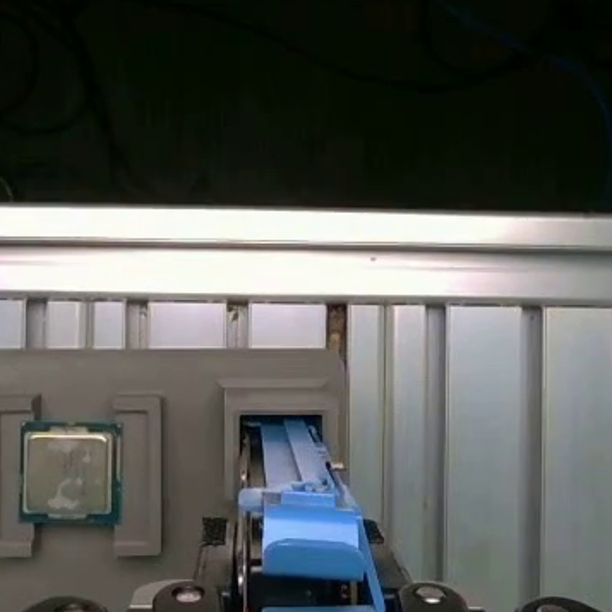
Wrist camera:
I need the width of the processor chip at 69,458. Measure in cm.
3.5

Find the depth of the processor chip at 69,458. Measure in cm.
25.1

